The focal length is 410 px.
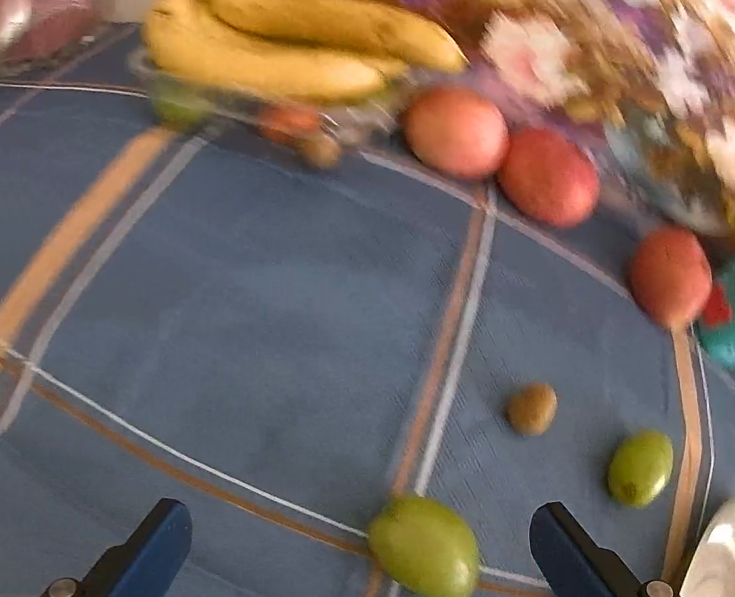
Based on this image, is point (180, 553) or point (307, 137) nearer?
point (180, 553)

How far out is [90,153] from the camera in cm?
22.1

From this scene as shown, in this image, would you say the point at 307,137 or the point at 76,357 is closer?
the point at 76,357

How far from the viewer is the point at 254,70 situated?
20.4 centimetres

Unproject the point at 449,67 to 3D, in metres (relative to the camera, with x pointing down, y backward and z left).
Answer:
(-0.146, -0.221, -0.050)

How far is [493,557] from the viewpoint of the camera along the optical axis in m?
0.154

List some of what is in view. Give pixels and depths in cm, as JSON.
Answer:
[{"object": "green fruit", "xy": [424, 548], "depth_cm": 12.4}]

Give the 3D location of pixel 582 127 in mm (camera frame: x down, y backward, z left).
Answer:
(-148, -280, -171)

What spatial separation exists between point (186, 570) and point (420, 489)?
10.7cm

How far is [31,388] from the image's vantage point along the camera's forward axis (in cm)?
13.9

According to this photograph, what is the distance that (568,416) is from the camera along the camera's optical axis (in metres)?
0.202

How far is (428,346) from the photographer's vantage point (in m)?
0.201

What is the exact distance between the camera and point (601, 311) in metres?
0.252

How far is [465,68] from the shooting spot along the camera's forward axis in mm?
280

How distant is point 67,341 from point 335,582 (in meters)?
0.165

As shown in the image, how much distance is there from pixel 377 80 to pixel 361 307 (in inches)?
5.65
